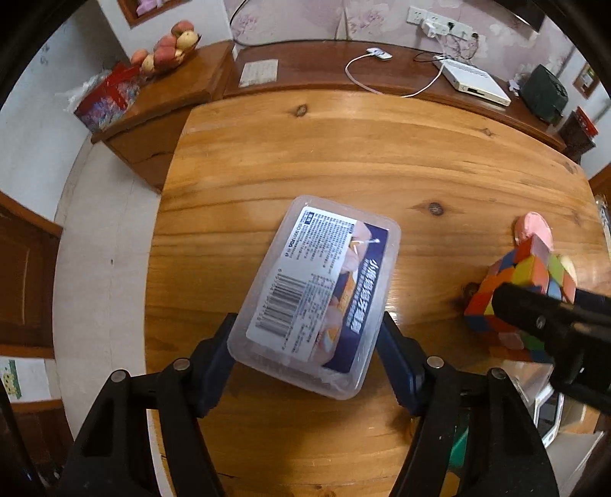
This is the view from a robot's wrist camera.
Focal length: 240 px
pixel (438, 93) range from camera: 57.5 centimeters
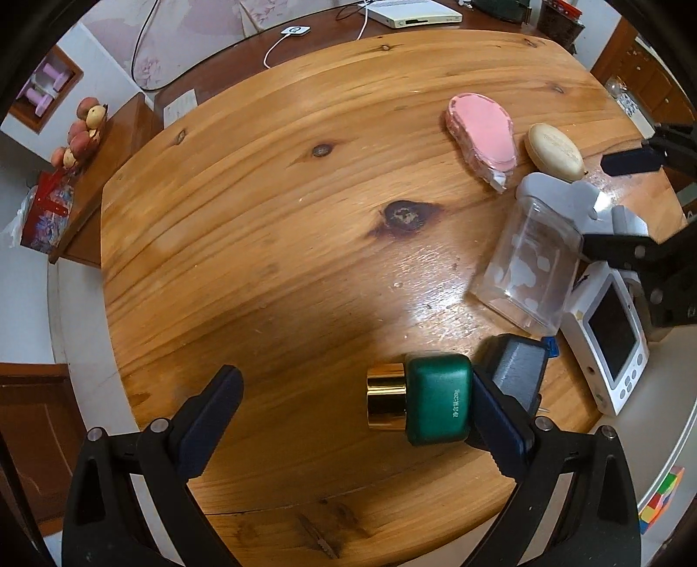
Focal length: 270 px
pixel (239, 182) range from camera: 15.5 centimeters
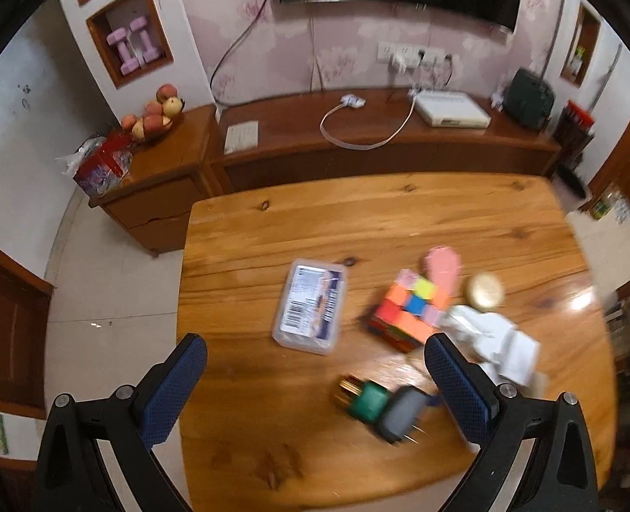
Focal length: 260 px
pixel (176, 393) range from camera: 7.5 centimeters
